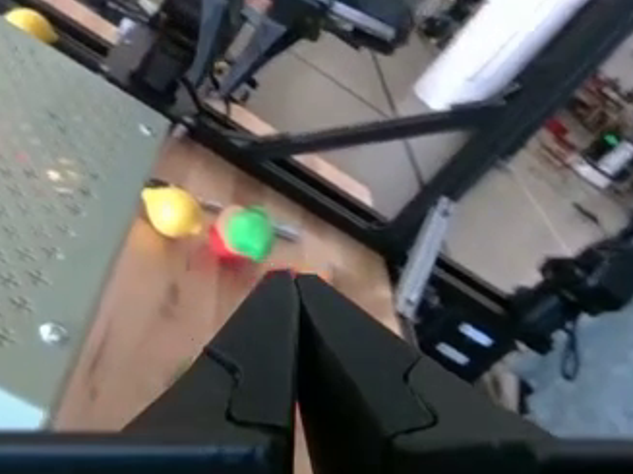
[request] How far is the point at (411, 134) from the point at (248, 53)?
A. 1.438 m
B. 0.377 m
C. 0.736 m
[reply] B
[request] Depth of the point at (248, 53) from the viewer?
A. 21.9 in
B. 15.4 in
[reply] B
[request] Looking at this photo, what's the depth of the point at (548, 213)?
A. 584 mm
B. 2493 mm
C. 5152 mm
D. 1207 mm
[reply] C
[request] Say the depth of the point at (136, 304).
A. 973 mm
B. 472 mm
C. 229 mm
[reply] B
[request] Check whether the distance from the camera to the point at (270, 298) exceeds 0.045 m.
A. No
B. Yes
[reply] B
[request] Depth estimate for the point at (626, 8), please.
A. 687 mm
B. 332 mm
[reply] A
